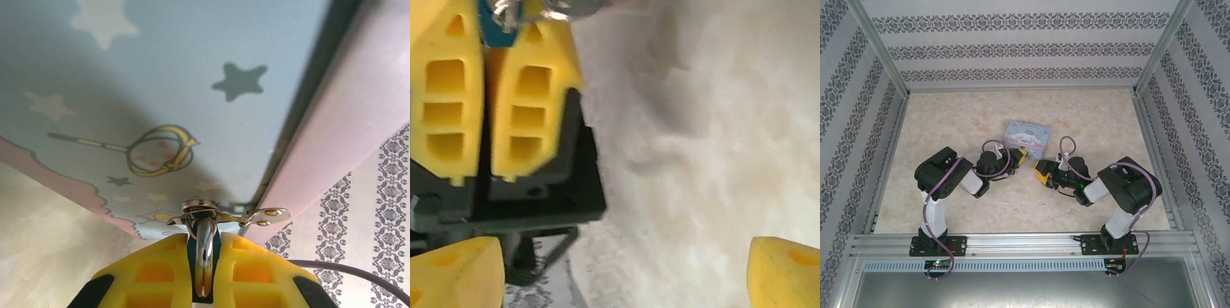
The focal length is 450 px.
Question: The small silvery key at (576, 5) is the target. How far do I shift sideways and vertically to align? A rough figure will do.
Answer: Left: 1 centimetre; up: 4 centimetres

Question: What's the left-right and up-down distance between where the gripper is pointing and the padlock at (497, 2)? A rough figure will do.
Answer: Left: 3 centimetres; up: 4 centimetres

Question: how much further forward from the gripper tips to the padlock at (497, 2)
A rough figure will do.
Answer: 4 centimetres

